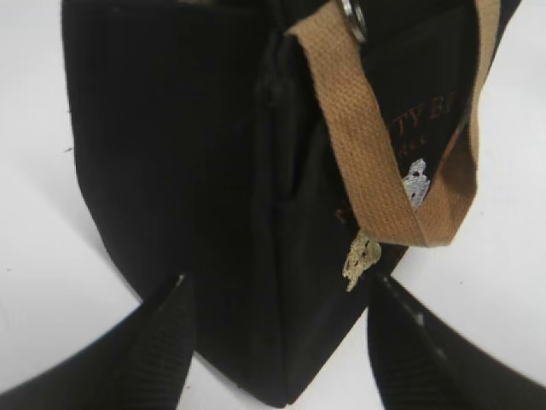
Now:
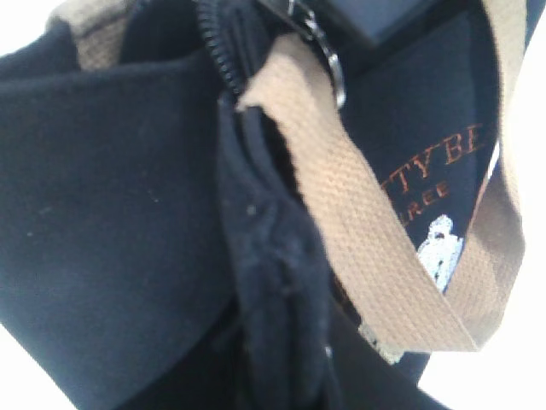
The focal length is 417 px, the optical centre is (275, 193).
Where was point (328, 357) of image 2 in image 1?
on the gripper
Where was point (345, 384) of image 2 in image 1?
on the gripper
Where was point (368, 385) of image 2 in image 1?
on the gripper
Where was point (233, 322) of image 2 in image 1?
on the gripper
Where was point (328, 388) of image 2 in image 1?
on the gripper
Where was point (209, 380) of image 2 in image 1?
on the gripper
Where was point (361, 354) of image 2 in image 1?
on the gripper
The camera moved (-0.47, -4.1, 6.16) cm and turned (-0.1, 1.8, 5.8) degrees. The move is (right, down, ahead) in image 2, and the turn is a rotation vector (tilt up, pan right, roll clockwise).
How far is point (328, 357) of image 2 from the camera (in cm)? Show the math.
In image 1: it moves with the camera, so can't triangulate
Depth by eye ~ 7.7 cm
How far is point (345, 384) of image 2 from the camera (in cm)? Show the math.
In image 1: it moves with the camera, so can't triangulate
Depth by eye ~ 6.8 cm
